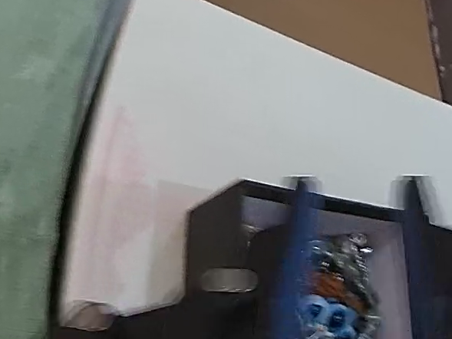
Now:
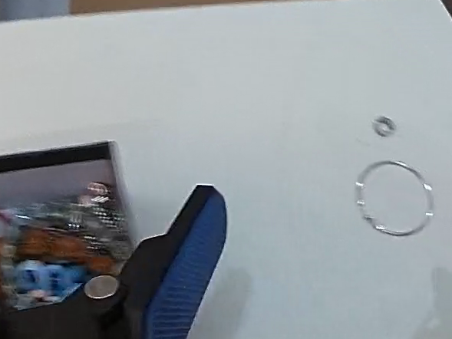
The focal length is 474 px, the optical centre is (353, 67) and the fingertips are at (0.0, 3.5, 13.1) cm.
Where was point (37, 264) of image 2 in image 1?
[323, 301]
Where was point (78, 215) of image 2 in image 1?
[343, 258]
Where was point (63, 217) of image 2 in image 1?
[331, 257]
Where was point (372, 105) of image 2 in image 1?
out of view
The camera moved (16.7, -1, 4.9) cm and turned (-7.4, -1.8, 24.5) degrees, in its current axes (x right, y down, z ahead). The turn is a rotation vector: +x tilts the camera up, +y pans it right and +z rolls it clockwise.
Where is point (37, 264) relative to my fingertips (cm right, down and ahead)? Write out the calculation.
In image 1: (323, 301)
Lens distortion: too large to triangulate
Estimated depth ≈ 15.6 cm
Right of the camera ≈ -13.5 cm
Down from the camera ≈ 8.4 cm
Offset = (right, down, depth) - fingertips = (-13.5, 8.4, 15.6) - (0.0, 3.5, 13.1) = (-13.5, 4.9, 2.5) cm
If I closed now, would that point be between the fingertips? no
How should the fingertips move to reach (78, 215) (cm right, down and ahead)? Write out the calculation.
In image 1: (343, 258)
Lens distortion: too large to triangulate
Estimated depth ≈ 18.9 cm
Right of the camera ≈ -13.0 cm
Down from the camera ≈ 7.0 cm
Offset = (right, down, depth) - fingertips = (-13.0, 7.0, 18.9) - (0.0, 3.5, 13.1) = (-13.0, 3.5, 5.8) cm
If I closed now, would that point be between the fingertips? no
